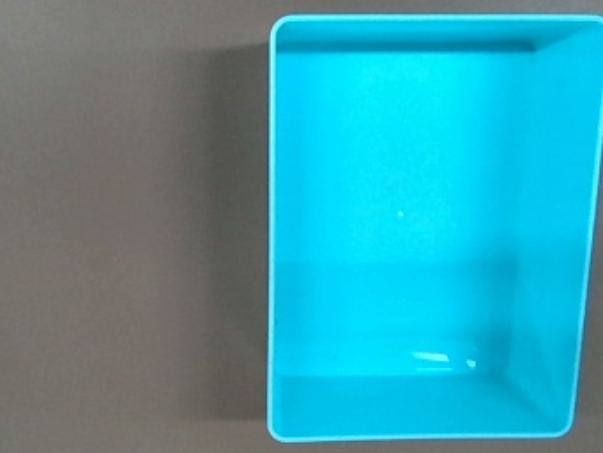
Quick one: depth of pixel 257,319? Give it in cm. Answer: The depth is 61.0 centimeters.
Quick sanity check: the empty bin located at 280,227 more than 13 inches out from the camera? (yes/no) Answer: Yes.
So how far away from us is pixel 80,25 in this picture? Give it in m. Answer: Approximately 0.543 meters.
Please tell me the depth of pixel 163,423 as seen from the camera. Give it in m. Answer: About 0.619 meters from the camera.
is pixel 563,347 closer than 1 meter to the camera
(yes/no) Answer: Yes.
